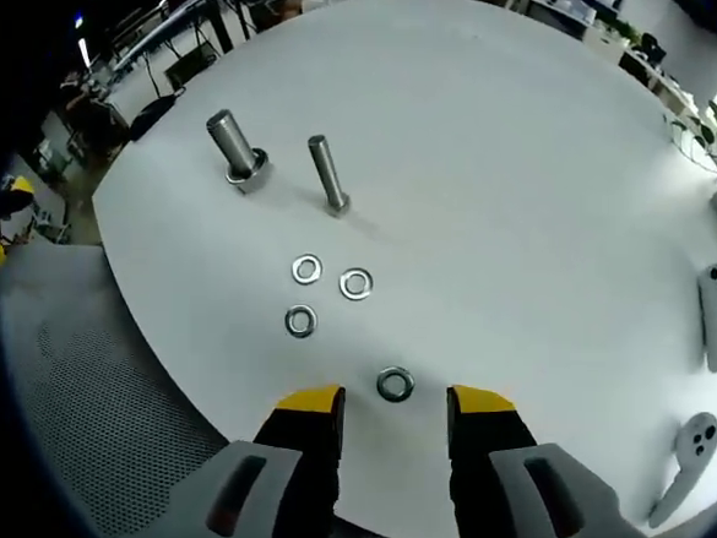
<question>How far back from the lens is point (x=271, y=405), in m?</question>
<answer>Approximately 0.131 metres.</answer>
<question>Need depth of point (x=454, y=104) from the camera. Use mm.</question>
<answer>Approximately 198 millimetres.</answer>
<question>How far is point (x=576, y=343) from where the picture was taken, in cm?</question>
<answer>Approximately 11.6 centimetres.</answer>
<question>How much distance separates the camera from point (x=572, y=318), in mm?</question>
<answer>Approximately 122 millimetres.</answer>
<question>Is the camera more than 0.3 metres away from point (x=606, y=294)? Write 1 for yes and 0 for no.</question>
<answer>0</answer>
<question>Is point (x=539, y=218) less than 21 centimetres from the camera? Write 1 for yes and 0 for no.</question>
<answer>1</answer>
